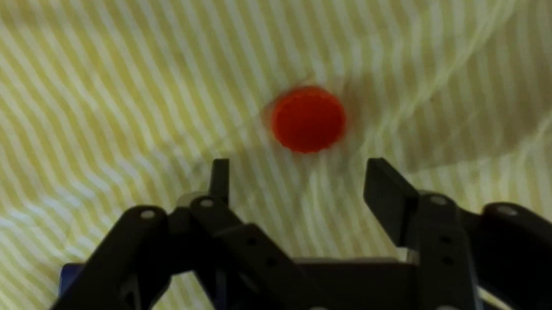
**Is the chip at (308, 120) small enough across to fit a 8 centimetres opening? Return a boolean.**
true

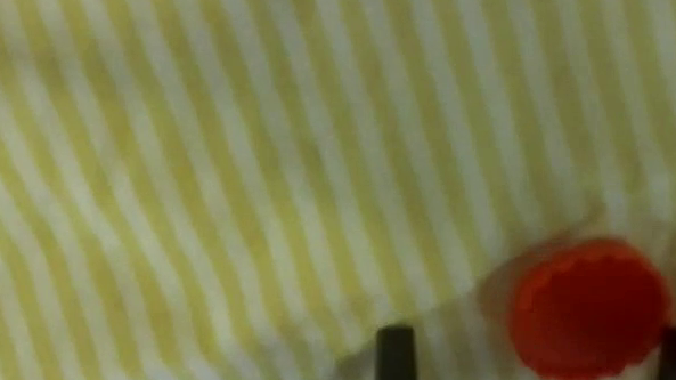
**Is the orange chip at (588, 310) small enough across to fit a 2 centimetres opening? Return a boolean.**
false

